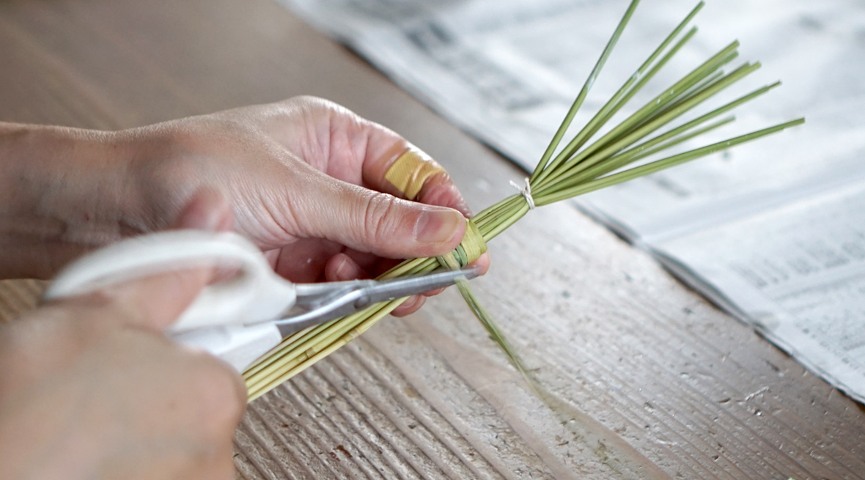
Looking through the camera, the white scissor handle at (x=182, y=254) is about 31.4 cm away.
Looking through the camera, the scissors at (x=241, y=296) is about 34.1 cm away.
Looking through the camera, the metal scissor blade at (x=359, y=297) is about 38.8 cm away.
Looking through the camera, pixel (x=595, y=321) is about 48.0 cm away.
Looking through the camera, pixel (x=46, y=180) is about 42.7 cm away.
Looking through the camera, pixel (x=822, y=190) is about 57.5 cm away.
